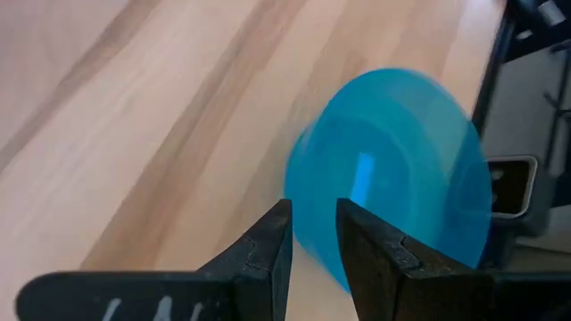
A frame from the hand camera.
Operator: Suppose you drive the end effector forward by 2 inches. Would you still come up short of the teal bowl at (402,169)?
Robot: Yes
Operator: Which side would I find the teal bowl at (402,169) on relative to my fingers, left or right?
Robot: Right
